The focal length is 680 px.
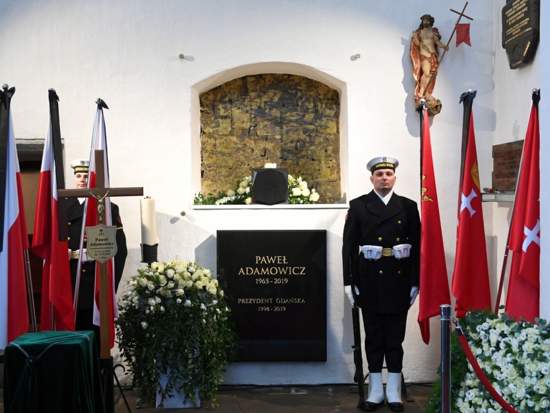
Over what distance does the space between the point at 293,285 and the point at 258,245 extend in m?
0.40

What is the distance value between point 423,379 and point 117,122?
3.02 meters

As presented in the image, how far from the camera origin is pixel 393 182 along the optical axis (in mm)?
4703

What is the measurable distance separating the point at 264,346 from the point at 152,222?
4.23ft

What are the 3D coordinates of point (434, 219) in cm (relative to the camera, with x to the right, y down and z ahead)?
(107, 8, 458)

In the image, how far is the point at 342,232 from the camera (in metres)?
5.18

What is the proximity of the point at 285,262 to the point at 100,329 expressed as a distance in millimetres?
1630

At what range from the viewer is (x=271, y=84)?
222 inches

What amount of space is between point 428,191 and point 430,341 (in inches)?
51.2

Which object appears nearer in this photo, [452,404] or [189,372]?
[452,404]

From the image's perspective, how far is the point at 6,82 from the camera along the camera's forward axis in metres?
5.11

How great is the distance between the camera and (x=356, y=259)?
473cm

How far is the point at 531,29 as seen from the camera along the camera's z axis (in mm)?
4402

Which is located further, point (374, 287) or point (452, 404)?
point (374, 287)

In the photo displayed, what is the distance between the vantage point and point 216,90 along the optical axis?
5.60 m

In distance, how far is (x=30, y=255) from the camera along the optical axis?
25.5 feet

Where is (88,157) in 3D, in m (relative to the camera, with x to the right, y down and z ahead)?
(-1.41, -0.37, 5.18)

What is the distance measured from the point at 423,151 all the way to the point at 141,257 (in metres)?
2.16

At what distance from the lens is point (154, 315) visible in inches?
179

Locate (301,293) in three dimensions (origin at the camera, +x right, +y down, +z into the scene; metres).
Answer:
(0.20, 0.65, 5.16)

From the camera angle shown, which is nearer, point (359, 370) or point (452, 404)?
point (452, 404)
